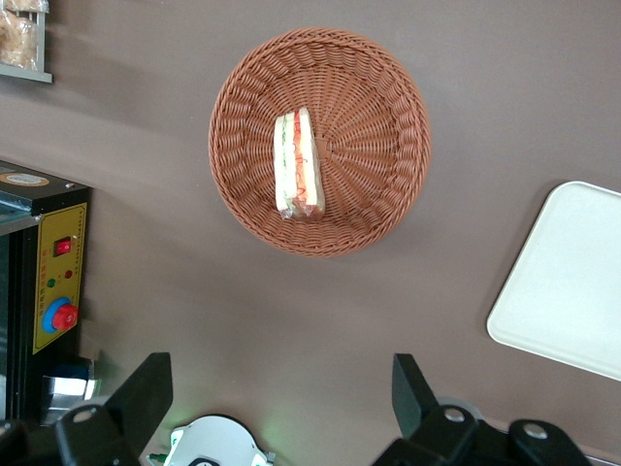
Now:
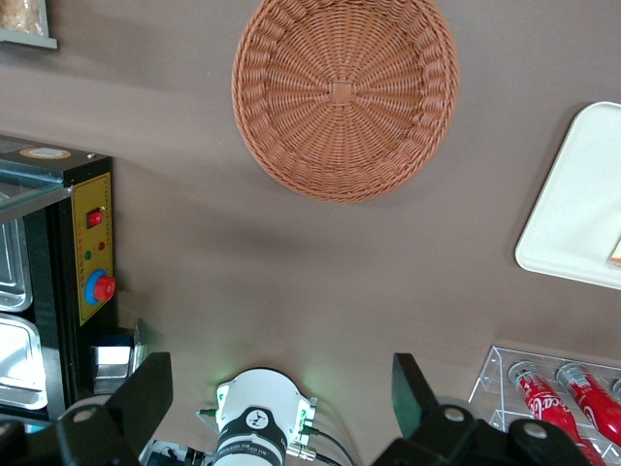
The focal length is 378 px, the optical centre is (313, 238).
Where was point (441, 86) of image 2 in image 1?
[414, 152]
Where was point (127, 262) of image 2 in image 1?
[95, 292]
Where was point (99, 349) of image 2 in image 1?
[53, 379]
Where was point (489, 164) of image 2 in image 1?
[462, 231]
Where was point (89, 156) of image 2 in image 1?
[67, 186]
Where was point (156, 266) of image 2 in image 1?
[124, 299]
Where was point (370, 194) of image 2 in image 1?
[337, 251]
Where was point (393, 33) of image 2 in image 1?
[371, 97]
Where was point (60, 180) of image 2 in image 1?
[28, 208]
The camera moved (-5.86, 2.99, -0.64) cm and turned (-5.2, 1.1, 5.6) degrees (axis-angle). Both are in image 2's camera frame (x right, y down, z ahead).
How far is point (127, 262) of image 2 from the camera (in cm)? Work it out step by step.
Match in image 1: (95, 292)
Lens distortion: small
Corrected for the turn = (95, 292) rotated by (5.2, -1.1, -5.6) degrees = (92, 279)
Disparity in x = 92 - 127 = -35 px
Pixels from centre = 92 - 313 = -221 px
Depth = (focal length × move right - pixels from centre × move ahead) / disparity = (378 × (-5.86) - (-221) × (-0.64)) / (-35) = (-2215.08 - 141.44) / (-35) = -2356.52 / (-35) = 67.3 cm
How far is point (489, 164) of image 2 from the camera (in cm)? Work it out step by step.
Match in image 1: (462, 231)
Lens distortion: small
Corrected for the turn = (462, 231) rotated by (5.2, -1.1, -5.6) degrees = (452, 183)
Disparity in x = 452 - 489 = -37 px
Pixels from centre = 452 - 313 = 139 px
Depth = (focal length × move right - pixels from centre × move ahead) / disparity = (378 × (-5.86) - 139 × (-0.64)) / (-37) = (-2215.08 - (-88.96)) / (-37) = -2126.12 / (-37) = 57.5 cm
